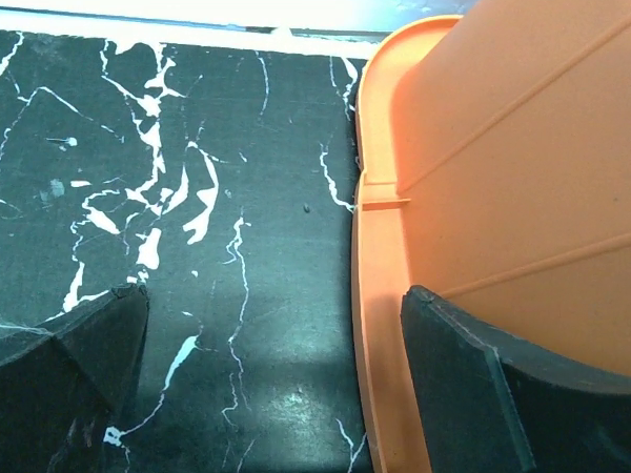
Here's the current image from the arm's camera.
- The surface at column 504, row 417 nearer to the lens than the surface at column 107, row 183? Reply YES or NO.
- YES
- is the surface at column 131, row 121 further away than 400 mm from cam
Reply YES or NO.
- NO
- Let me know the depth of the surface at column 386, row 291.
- ~163 mm
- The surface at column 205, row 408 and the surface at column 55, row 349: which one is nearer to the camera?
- The surface at column 55, row 349
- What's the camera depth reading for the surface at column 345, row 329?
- ~161 mm
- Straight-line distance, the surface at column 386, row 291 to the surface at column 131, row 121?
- ~114 mm
